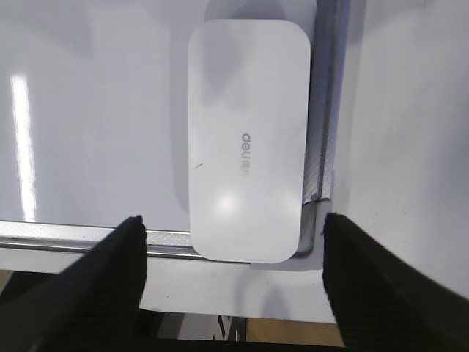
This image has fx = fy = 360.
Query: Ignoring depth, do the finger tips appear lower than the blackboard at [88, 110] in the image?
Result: yes
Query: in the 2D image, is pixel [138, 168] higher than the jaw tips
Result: yes
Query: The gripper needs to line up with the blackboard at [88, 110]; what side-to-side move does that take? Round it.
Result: left 3 inches
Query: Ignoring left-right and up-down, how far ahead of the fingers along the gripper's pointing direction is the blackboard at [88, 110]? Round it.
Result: approximately 5 inches
